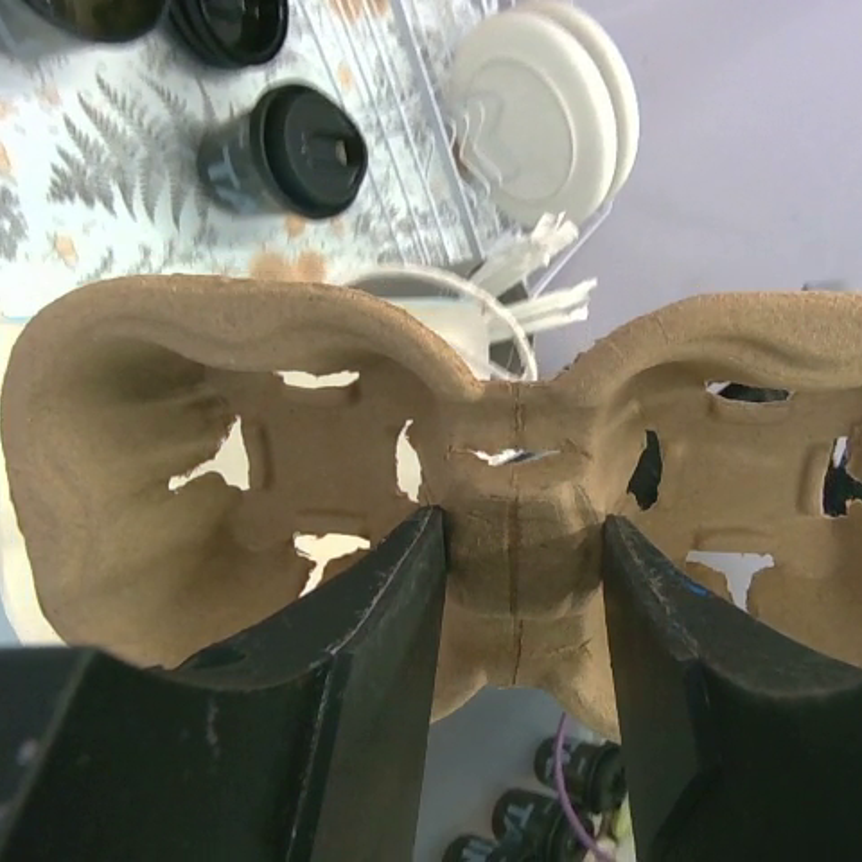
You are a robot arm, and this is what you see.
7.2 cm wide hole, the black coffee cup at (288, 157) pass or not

no

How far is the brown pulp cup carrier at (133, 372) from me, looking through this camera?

14.1 cm

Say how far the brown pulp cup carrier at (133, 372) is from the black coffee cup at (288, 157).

35.2 cm

